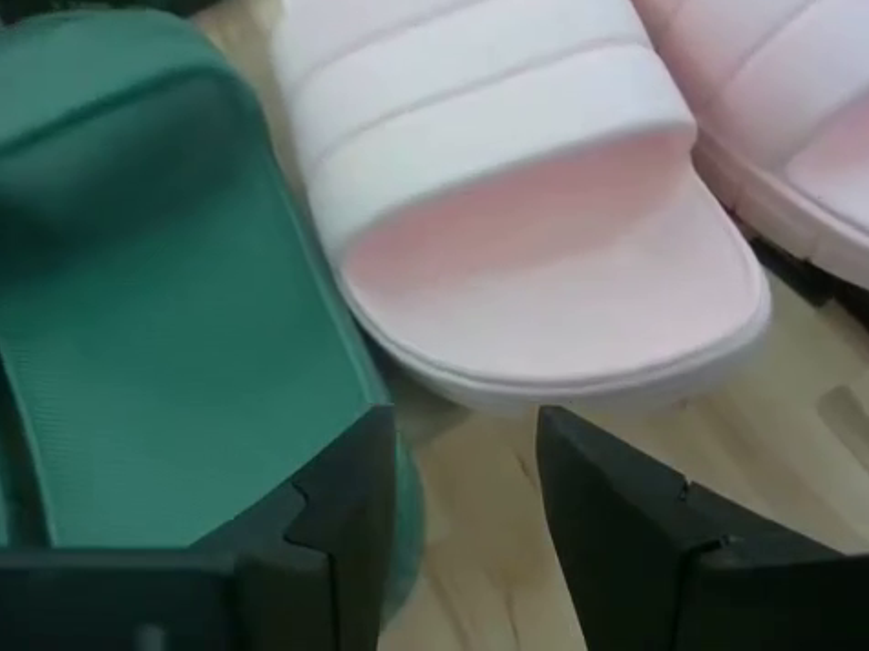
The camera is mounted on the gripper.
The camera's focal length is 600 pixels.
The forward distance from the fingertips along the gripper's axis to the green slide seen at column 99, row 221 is 3 inches.
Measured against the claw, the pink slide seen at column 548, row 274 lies right.
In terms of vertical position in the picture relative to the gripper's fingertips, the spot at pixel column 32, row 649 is further down.
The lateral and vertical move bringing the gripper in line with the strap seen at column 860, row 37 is 3 inches right and 3 inches up.
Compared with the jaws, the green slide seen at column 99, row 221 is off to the left.
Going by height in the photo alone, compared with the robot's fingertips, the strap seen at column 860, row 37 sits higher.
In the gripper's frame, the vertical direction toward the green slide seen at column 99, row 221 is up.
